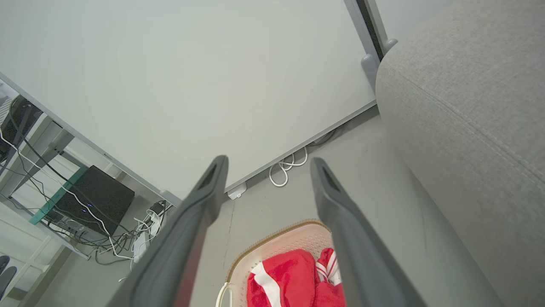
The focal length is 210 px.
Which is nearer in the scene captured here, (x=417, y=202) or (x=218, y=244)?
(x=417, y=202)

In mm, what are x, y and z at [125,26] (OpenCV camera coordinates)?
(-399, -347, 555)

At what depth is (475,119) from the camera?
0.202 meters

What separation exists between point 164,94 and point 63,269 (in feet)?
8.075

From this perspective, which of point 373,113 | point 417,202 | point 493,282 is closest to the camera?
point 493,282

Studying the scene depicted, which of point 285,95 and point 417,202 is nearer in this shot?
point 417,202

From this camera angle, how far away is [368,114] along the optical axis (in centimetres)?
81.7

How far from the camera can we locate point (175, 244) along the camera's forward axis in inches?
2.47

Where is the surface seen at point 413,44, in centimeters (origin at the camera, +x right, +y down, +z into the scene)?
(24.0, -18.1, 33.9)

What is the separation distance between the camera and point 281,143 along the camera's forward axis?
0.811m

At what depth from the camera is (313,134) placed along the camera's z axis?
797mm

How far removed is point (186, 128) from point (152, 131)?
0.124 m

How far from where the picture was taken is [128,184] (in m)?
2.422

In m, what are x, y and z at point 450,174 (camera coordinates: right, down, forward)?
(0.217, 0.026, 0.242)

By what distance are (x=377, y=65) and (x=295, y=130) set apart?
0.339 metres

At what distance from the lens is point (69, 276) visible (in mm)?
1662

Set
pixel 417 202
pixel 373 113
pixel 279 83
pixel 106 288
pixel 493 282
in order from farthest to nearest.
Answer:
pixel 106 288 > pixel 373 113 > pixel 279 83 > pixel 417 202 > pixel 493 282

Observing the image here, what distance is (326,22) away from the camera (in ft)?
1.907

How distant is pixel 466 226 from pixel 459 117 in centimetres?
14.2

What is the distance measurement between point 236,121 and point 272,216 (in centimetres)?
36.8

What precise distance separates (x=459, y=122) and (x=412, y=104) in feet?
0.287

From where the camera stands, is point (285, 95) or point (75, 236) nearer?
point (285, 95)

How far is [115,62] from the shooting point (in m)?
0.607
